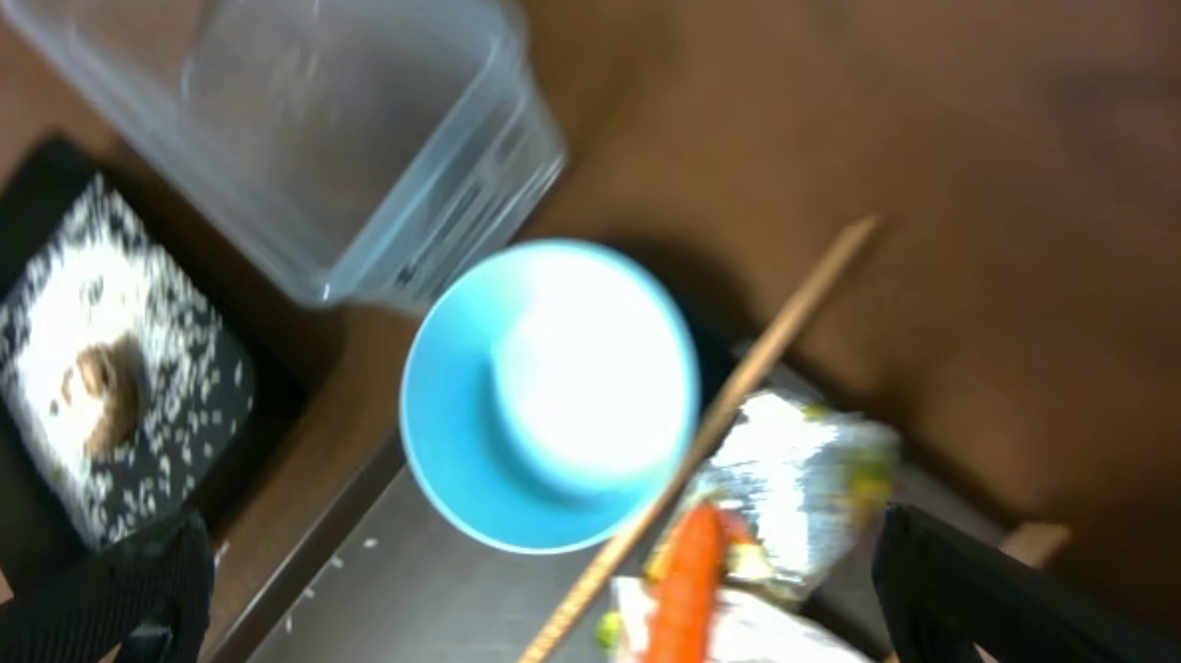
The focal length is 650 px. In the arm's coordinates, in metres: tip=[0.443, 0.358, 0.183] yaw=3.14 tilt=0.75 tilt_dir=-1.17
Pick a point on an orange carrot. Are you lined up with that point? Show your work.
Orange carrot: pixel (687, 584)
Going straight down, the gripper lands at: (698, 518)
Gap right in the image ≈ -0.005 m
Gap up in the image ≈ -0.024 m
Image right, in the arm's axes = (cos(yaw), sin(yaw)) = (cos(3.14), sin(3.14)) = (-1.000, 0.002)
Image up, in the arm's axes = (-sin(yaw), cos(yaw)) = (-0.002, -1.000)
Move = gap right × image right + gap up × image up = -0.005 × (-1.000, 0.002) + (-0.024) × (-0.002, -1.000) = (0.005, 0.024) m
New position = tip + move = (0.443, 0.358) + (0.005, 0.024) = (0.448, 0.382) m
Distance to move = √(0.005² + 0.024²) = 0.025 m
Lined up (within 0.02 m)? 0.025 ≥ 0.02, so no
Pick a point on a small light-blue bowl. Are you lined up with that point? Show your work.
Small light-blue bowl: pixel (550, 370)
Going straight down, the gripper lands at: (698, 518)
Gap right in the image ≈ -0.065 m
Gap up in the image ≈ 0.065 m
Image right, in the arm's axes = (cos(yaw), sin(yaw)) = (cos(3.14), sin(3.14)) = (-1.000, 0.002)
Image up, in the arm's axes = (-sin(yaw), cos(yaw)) = (-0.002, -1.000)
Move = gap right × image right + gap up × image up = -0.065 × (-1.000, 0.002) + 0.065 × (-0.002, -1.000) = (0.065, -0.065) m
New position = tip + move = (0.443, 0.358) + (0.065, -0.065) = (0.508, 0.293) m
Distance to move = √(0.065² + (-0.065)²) = 0.092 m
Lined up (within 0.02 m)? 0.092 ≥ 0.02, so no
